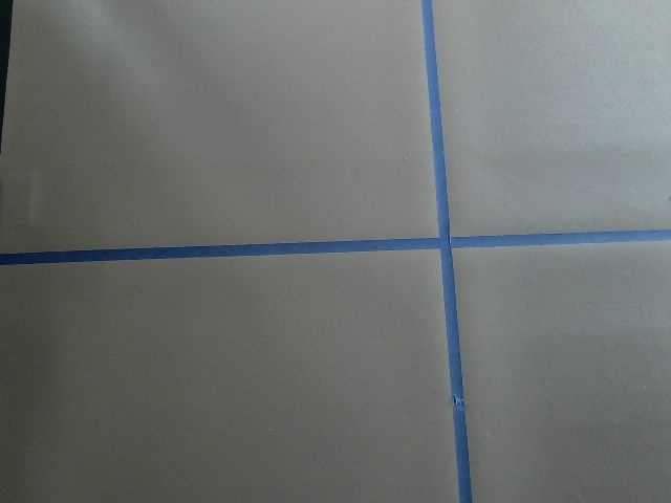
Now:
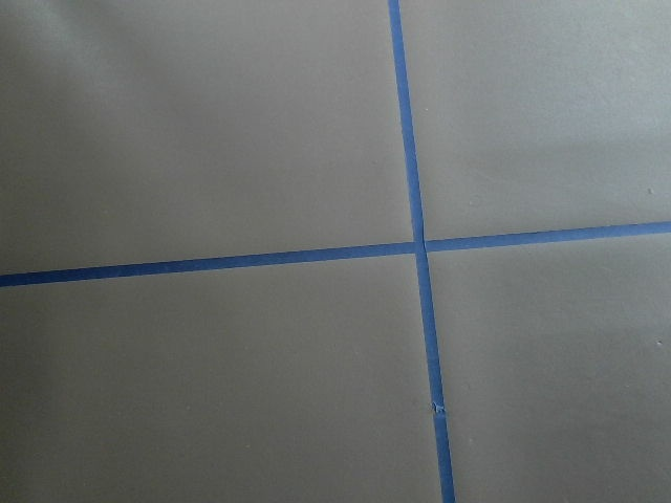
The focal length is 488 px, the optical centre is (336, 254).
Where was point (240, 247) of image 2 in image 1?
[270, 236]
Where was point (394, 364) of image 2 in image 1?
[416, 355]
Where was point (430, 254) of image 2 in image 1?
[455, 250]
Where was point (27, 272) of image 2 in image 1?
[61, 251]
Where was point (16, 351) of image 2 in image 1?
[47, 327]
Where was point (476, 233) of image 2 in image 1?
[500, 231]
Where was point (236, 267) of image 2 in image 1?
[265, 255]
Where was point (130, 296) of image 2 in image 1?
[161, 278]
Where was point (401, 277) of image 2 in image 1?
[425, 271]
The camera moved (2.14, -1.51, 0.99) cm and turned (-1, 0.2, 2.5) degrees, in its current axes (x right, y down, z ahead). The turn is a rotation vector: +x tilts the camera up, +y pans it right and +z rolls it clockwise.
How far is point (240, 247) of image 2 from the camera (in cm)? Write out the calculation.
In image 1: (270, 236)
Lens distortion: small
With the camera's turn undone = (270, 236) rotated by (1, -0.2, -2.5) degrees = (267, 230)
Parallax in x = 267 - 240 = 27 px
Pixels from centre = 267 - 336 = -69 px
Depth = (focal length * move right - pixels from centre * move ahead) / parallax = (488 * 2.14 - (-69) * 0.99) / 27 = (1044.32 - (-68.31)) / 27 = 1112.63 / 27 = 41.2 cm
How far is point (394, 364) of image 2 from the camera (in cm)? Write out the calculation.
In image 1: (416, 355)
Lens distortion: small
With the camera's turn undone = (416, 355) rotated by (1, -0.2, -2.5) degrees = (418, 343)
Parallax in x = 418 - 394 = 24 px
Pixels from centre = 418 - 336 = 82 px
Depth = (focal length * move right - pixels from centre * move ahead) / parallax = (488 * 2.14 - 82 * 0.99) / 24 = (1044.32 - 81.18) / 24 = 963.14 / 24 = 40.1 cm
